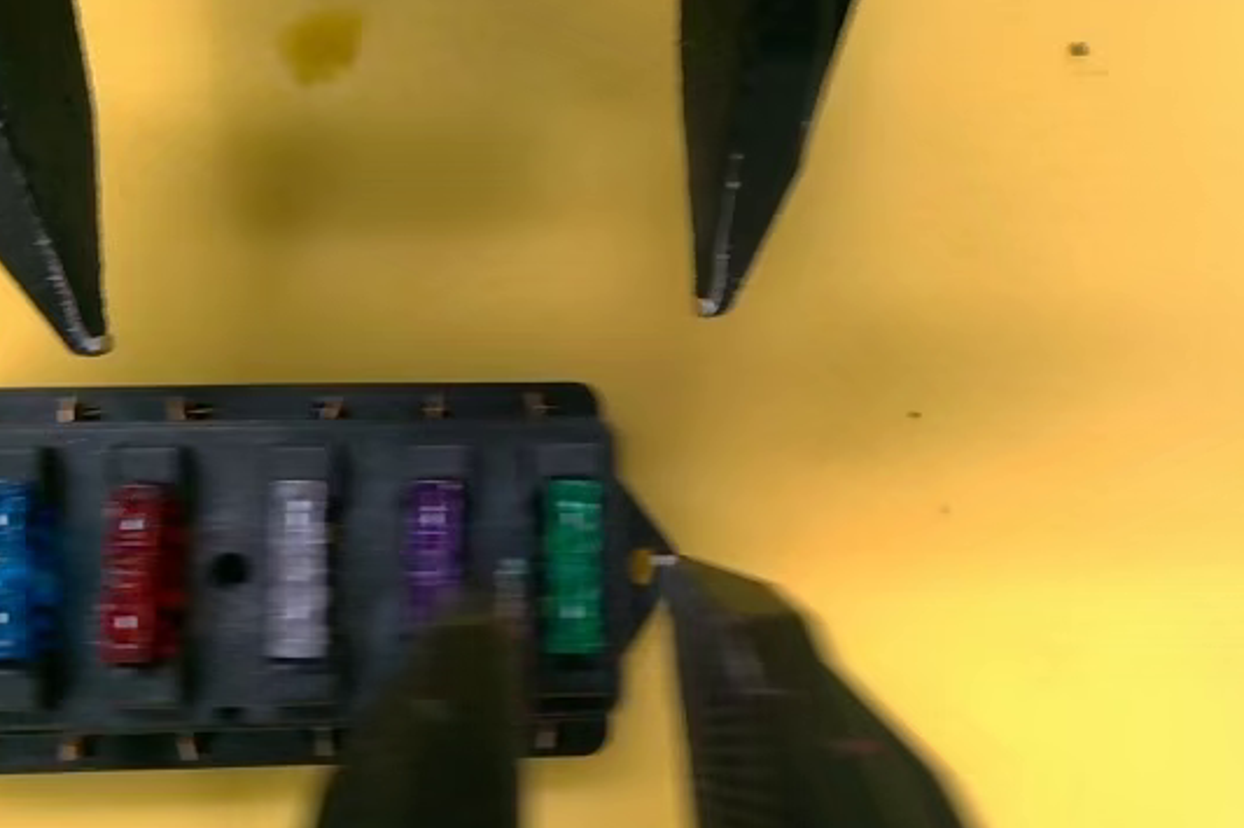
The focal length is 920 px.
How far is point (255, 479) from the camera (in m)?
0.105
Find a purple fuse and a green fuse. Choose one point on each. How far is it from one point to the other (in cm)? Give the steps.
Purple fuse: pixel (435, 502), depth ≈ 10.3 cm
Green fuse: pixel (570, 500), depth ≈ 10.6 cm
Offset in the image plane ≈ 1.5 cm
Depth offset = 10.6 - 10.3 = 0.3 cm
Straight-line distance = √(offset in the image plane² + depth offset²) = √(1.5² + 0.3²) = 1.5 cm
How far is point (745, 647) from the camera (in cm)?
7.8
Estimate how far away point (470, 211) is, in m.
0.134
